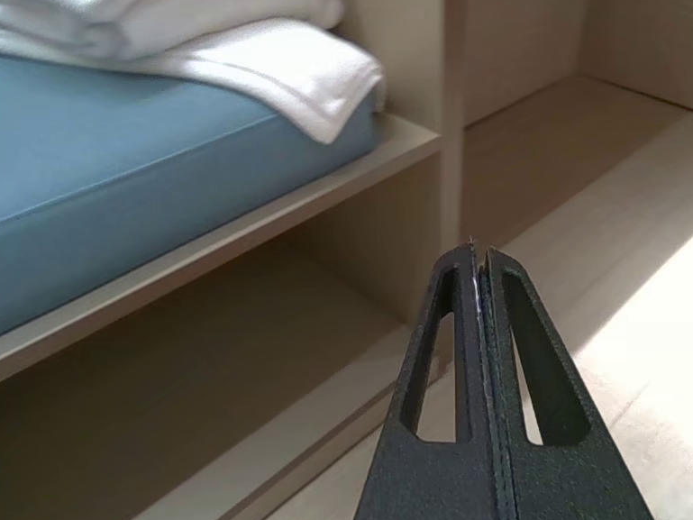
1. What is the distance between point (369, 83) and point (238, 132), measured point to point, in cm? Roughly is fine.
14 centimetres
2. Determine whether point (85, 399) is located at a distance greater than 40 centimetres from the camera. Reply YES or NO.
YES
3. Estimate the distance between the camera and point (287, 118). Report lengths in cm. Roughly is fine.
57 centimetres
4. Please tell me the depth of point (176, 502) as seen from the camera. Report lengths in cm. Roughly is fine.
75 centimetres
5. Report the depth value at point (646, 240). Report lengths in cm. Roughly is fine.
116 centimetres
6. What is the distance between the camera and point (369, 83), in cm? Roughly is fine.
60 centimetres
